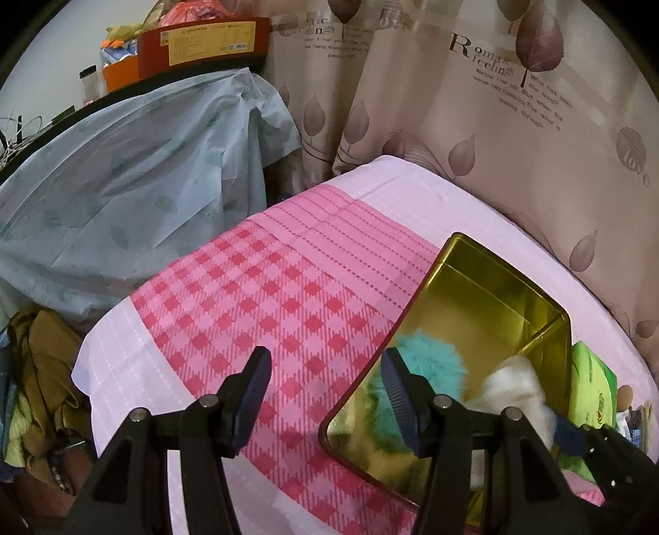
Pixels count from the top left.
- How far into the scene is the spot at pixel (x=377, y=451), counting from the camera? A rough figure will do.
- Roughly 14 cm from the viewpoint.
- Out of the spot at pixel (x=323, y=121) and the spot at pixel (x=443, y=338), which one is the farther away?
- The spot at pixel (x=323, y=121) is further away.
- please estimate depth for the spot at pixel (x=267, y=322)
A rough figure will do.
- 20 cm from the camera.
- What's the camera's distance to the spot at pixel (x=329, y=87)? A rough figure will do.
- Looks like 38 cm.
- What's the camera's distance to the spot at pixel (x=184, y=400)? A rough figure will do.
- Looks like 15 cm.
